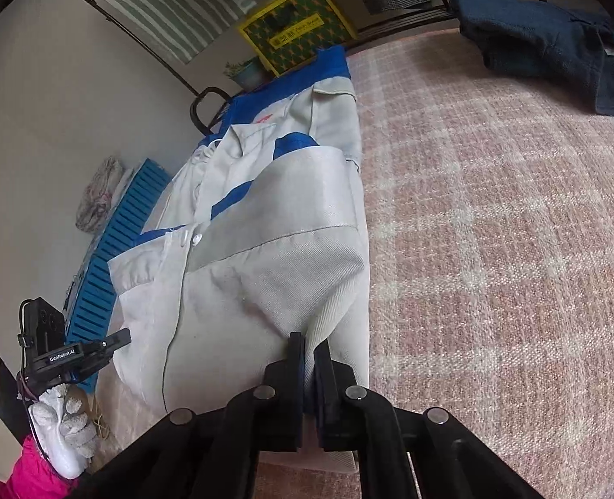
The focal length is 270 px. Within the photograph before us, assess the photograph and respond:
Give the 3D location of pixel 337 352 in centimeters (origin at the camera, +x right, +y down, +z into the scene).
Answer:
(1.4, 4.7, 11.5)

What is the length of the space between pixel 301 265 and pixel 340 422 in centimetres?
7.4

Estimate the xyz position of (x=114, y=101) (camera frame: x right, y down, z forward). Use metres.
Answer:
(-1.371, -1.115, 1.335)

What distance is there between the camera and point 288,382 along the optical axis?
83 mm

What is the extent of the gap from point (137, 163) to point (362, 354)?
245.6 cm

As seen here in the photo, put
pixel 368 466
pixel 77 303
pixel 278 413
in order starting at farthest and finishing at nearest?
pixel 77 303
pixel 278 413
pixel 368 466

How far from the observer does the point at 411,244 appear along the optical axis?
0.465 feet

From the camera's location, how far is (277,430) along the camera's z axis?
6.2cm

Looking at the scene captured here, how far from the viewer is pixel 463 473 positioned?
38 mm

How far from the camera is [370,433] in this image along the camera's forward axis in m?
0.057

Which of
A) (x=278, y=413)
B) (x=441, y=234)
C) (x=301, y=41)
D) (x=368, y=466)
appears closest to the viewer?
(x=368, y=466)

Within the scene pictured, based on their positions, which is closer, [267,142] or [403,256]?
[403,256]

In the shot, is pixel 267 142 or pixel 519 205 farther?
pixel 267 142

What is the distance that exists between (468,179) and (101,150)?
2585mm

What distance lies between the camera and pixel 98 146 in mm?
1656

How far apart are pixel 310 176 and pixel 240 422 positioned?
4.45 inches

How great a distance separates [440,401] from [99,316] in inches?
74.58

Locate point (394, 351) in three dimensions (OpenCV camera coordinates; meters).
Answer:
(0.043, 0.049, 0.118)

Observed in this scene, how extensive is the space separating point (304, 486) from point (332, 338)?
0.086 meters

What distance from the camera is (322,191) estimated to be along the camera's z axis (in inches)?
5.11

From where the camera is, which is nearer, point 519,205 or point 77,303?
point 519,205

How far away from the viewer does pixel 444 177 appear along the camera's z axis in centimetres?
15.0

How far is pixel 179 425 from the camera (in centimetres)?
5.8
